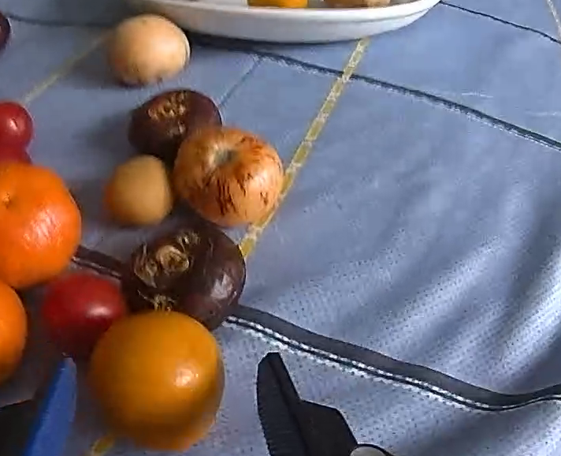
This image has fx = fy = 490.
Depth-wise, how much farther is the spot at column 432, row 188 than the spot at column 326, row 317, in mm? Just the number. 46
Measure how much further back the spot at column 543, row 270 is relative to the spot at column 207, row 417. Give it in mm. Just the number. 65
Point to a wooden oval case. Wooden oval case not found.
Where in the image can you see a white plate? column 402, row 17
